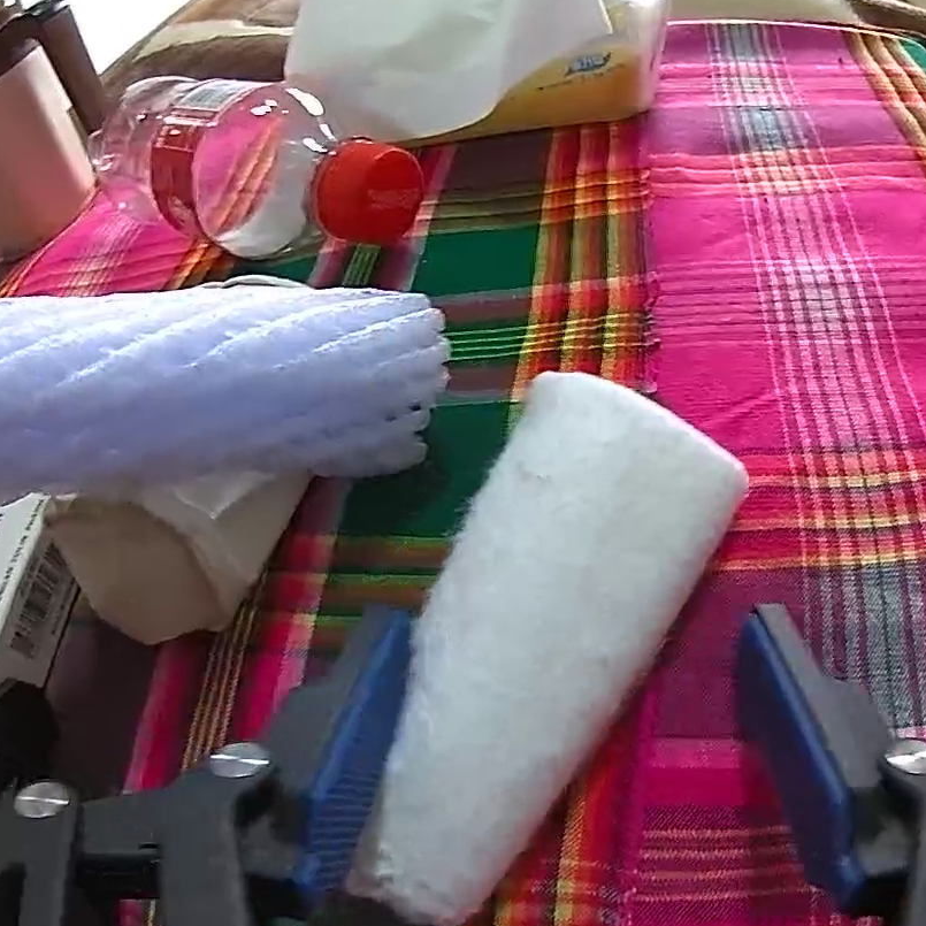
[INFO] estimated width of the white fluffy roll near (605, 505): 35 mm
[INFO] the white fluffy roll near (605, 505) camera range: 110 mm
